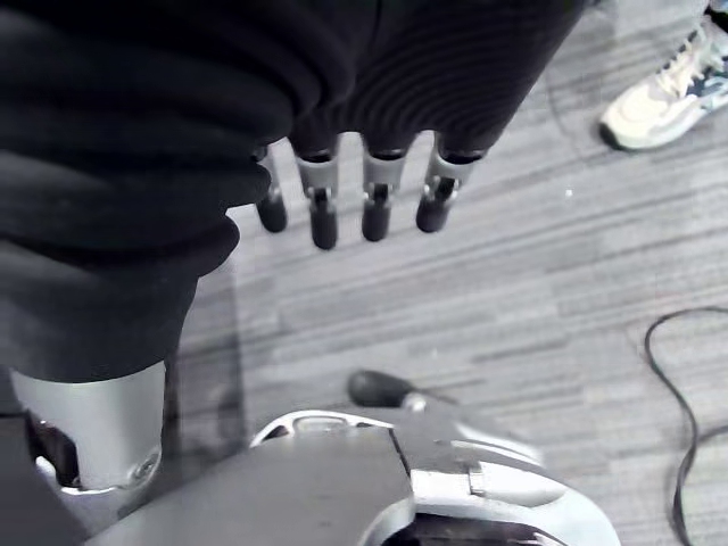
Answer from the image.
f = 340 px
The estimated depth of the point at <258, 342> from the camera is 24.5in.
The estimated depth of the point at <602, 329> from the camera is 19.3in.
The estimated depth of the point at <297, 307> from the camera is 24.1in.
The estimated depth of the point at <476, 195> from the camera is 22.2in.
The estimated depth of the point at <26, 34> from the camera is 1.4in.
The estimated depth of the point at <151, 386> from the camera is 3.3in.
